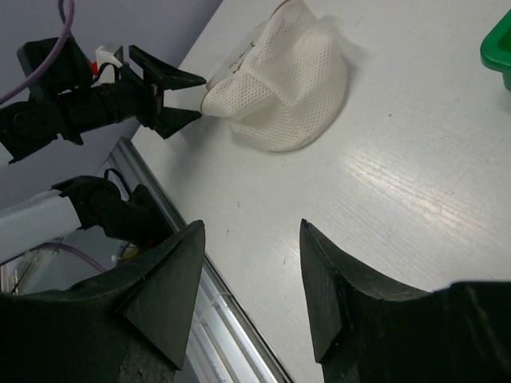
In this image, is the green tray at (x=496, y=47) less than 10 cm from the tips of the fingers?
No
